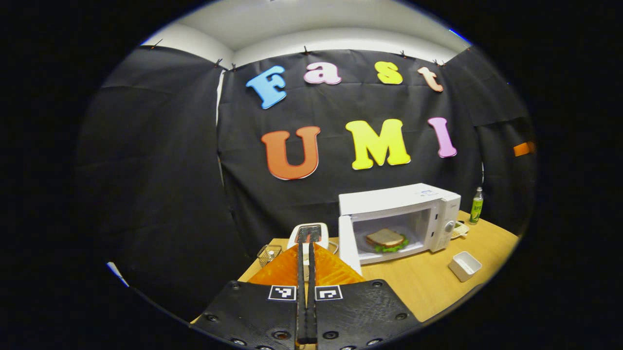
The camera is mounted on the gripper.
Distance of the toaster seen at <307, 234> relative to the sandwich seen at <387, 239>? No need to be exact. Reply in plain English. They're about 270 mm apart.
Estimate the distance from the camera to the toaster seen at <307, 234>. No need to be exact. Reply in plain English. It's roughly 449 mm from the lens.
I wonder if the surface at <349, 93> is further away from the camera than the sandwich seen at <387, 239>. yes
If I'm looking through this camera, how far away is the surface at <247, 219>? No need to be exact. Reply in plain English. It's about 781 mm away.
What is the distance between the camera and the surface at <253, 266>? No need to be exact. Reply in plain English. I'd estimate 471 mm.
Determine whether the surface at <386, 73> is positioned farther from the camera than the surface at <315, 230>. yes
